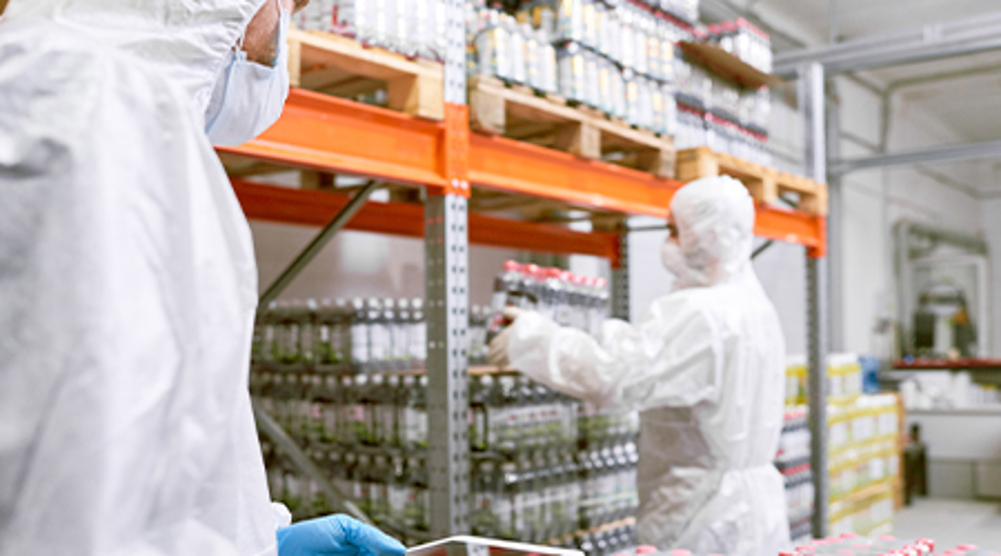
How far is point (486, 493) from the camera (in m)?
3.980
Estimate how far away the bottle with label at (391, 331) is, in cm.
427.7
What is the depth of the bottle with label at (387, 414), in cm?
405.9
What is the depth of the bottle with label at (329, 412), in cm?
429.3
